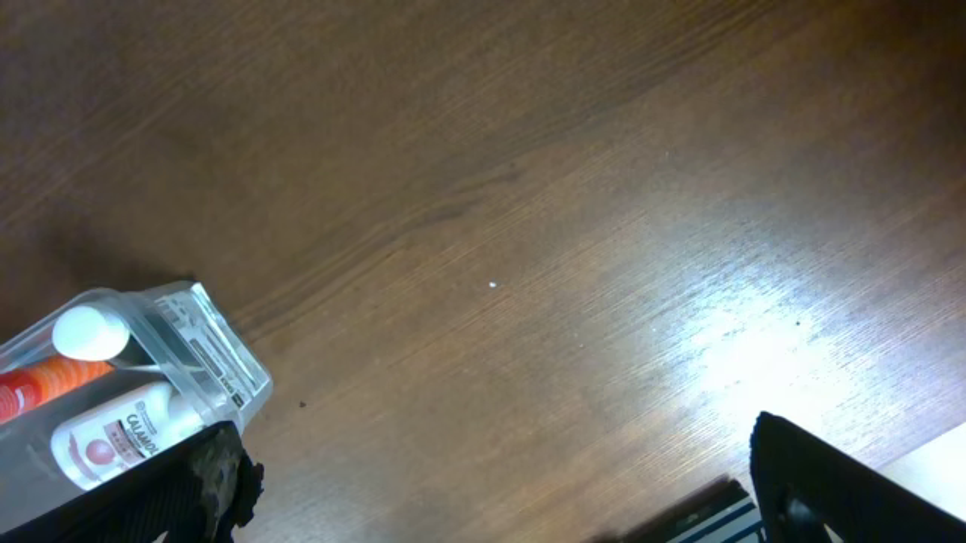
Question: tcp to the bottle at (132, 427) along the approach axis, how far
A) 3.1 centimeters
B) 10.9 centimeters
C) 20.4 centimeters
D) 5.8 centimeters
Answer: C

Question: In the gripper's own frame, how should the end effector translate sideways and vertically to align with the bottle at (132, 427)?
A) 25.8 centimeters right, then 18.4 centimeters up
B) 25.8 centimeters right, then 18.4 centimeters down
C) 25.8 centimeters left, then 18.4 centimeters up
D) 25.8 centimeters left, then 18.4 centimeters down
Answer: D

